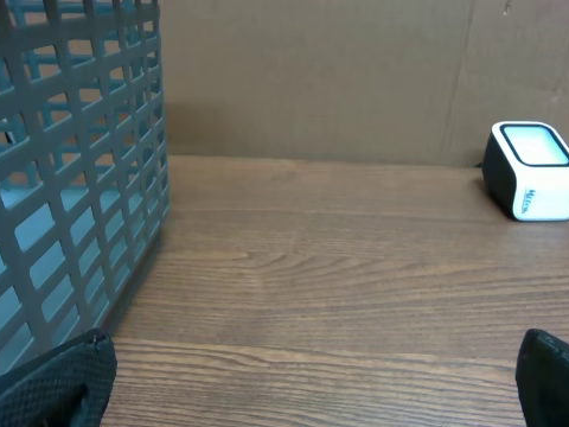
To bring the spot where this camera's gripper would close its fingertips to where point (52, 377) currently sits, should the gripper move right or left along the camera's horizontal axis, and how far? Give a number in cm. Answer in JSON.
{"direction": "left", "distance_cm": 4.8}

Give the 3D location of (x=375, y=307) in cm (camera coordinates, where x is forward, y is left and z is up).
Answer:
(33.7, -8.1, -8.4)

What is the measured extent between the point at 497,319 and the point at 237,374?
0.727 ft

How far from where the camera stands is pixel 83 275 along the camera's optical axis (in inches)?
9.46

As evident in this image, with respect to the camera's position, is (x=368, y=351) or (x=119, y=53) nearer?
(x=119, y=53)

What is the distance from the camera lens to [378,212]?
0.477 metres

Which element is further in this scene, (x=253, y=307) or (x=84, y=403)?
(x=253, y=307)

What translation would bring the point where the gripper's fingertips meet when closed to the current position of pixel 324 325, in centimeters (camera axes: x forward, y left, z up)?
(22.6, -2.8, -6.0)

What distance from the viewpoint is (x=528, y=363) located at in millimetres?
81

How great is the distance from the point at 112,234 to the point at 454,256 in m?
0.325

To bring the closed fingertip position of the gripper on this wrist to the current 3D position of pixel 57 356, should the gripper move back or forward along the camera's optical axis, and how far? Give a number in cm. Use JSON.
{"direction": "back", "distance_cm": 1.9}

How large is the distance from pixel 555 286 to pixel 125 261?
0.389 m

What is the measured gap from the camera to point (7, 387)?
2.64 inches

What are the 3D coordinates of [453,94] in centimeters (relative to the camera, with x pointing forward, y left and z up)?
(54.3, -24.6, 17.3)

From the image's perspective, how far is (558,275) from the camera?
36.5 centimetres

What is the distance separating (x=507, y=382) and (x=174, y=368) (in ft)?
0.801

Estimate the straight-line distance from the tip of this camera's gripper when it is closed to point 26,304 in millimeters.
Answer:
159

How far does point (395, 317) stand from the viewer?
12.85 inches

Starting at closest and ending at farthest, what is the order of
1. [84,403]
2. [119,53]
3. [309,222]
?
[84,403]
[119,53]
[309,222]

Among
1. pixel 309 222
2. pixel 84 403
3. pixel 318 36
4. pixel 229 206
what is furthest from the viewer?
pixel 318 36

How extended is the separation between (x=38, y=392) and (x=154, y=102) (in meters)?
0.297

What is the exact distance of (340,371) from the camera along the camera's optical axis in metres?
0.282

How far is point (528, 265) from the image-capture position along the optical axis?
0.381 meters

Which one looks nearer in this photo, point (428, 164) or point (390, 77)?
point (390, 77)

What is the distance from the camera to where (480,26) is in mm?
495

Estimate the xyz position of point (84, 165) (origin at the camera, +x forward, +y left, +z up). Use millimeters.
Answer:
(230, 115, 28)

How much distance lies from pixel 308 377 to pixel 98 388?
217mm
